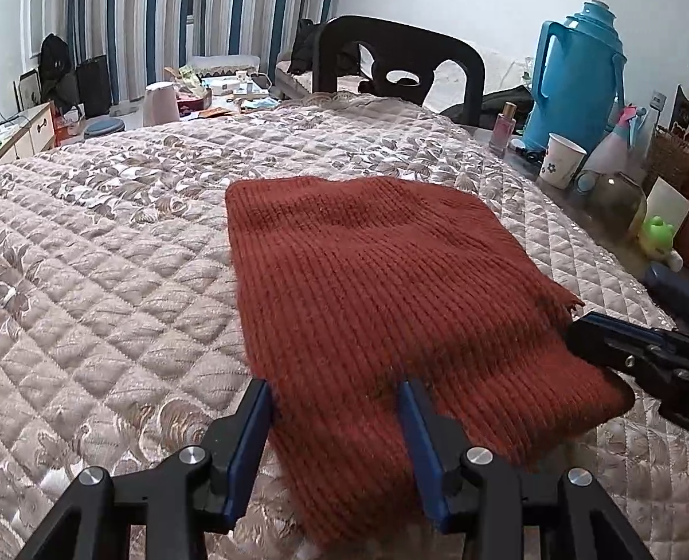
[request] Say which is nearer to the lens: the spot at pixel (275, 335) or the spot at pixel (120, 302).
[reply] the spot at pixel (275, 335)
[request] I want to know how far the spot at pixel (455, 364) is from the camera. Give it in cm. No need to be exact.
[reply] 13 centimeters
[request] How far away from the viewer does the spot at pixel (548, 222) sit, in cm? No need to be exact.
[reply] 35 centimeters
[request] Along the viewing direction, how far away is the spot at pixel (414, 312), in cm? No need to be exact.
[reply] 14 centimeters
[request] How far back from the lens is the spot at pixel (387, 113), in cm? No need to be exact.
[reply] 54 centimeters
[request] Tell me the distance from the camera to the spot at pixel (272, 406). Give it in cm. No need to be exact.
[reply] 12 centimeters
